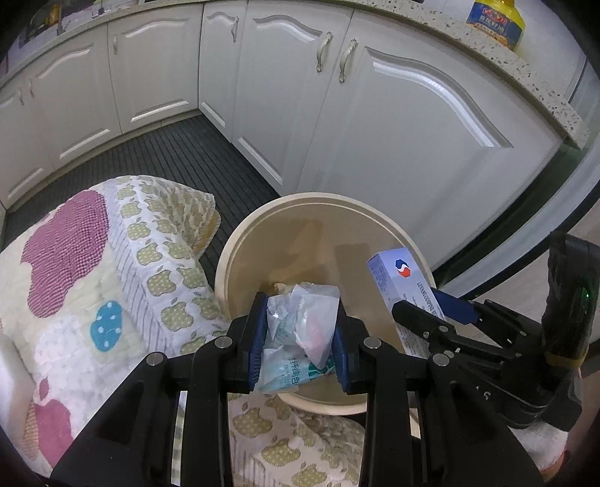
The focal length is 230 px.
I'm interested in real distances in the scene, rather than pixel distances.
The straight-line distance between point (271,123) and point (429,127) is 50.2 cm.
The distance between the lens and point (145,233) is 14.9 cm.
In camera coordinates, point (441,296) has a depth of 17.6 cm.
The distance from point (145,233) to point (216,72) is 99.2 cm.
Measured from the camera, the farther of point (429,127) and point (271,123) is point (271,123).
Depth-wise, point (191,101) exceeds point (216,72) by 25.8 cm.
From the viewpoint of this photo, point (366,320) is 40.2 cm away.
